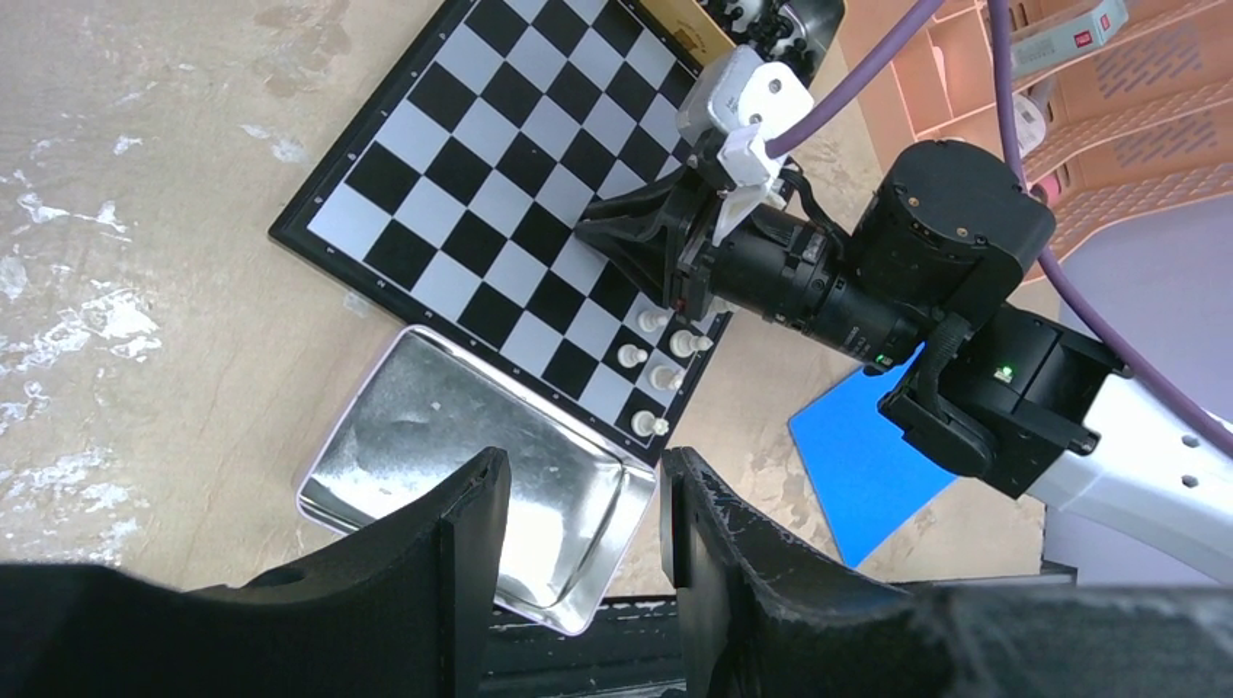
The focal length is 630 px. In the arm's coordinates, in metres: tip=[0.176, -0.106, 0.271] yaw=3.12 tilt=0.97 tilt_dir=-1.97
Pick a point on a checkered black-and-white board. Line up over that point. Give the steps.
Checkered black-and-white board: at (515, 124)
Going straight down, the gripper lands at: (404, 412)
Error right in the picture ≈ 0.059 m
Error up in the picture ≈ 0.181 m
Picture right, in the arm's axes = (cos(yaw), sin(yaw)) = (cos(3.12), sin(3.12)) = (-1.000, 0.022)
Picture up, in the arm's axes = (-sin(yaw), cos(yaw)) = (-0.022, -1.000)
Move = error right × picture right + error up × picture up = 0.059 × (-1.000, 0.022) + 0.181 × (-0.022, -1.000) = (-0.063, -0.180) m
New position = tip + move = (0.176, -0.106) + (-0.063, -0.180) = (0.113, -0.286) m
Length of the move = √((-0.063)² + (-0.180)²) = 0.191 m
Lined up before moving (within 0.02 m)? 0.191 ≥ 0.02, so no
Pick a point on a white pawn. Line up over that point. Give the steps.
White pawn: at (649, 425)
Going straight down, the gripper lands at: (404, 412)
Error right in the picture ≈ 0.161 m
Error up in the picture ≈ -0.011 m
Picture right, in the arm's axes = (cos(yaw), sin(yaw)) = (cos(3.12), sin(3.12)) = (-1.000, 0.022)
Picture up, in the arm's axes = (-sin(yaw), cos(yaw)) = (-0.022, -1.000)
Move = error right × picture right + error up × picture up = 0.161 × (-1.000, 0.022) + (-0.011) × (-0.022, -1.000) = (-0.161, 0.015) m
New position = tip + move = (0.176, -0.106) + (-0.161, 0.015) = (0.015, -0.091) m
Length of the move = √((-0.161)² + 0.015²) = 0.162 m
Lined up before moving (within 0.02 m)? 0.162 ≥ 0.02, so no
